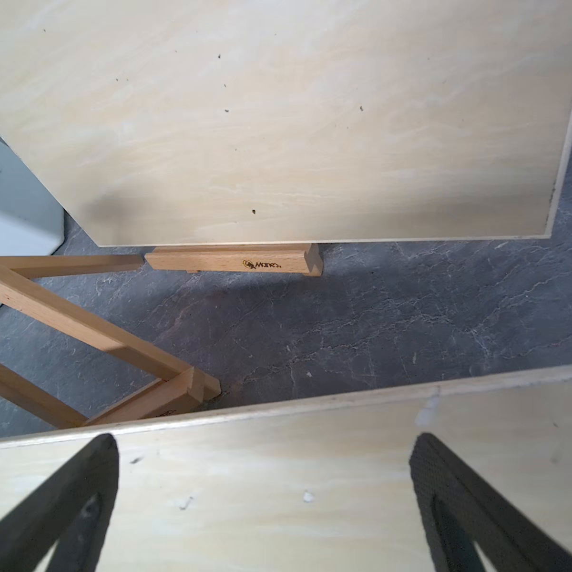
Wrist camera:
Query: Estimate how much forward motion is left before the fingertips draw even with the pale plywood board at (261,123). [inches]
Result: 6.6 in forward.
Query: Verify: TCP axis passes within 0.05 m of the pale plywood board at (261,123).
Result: nope
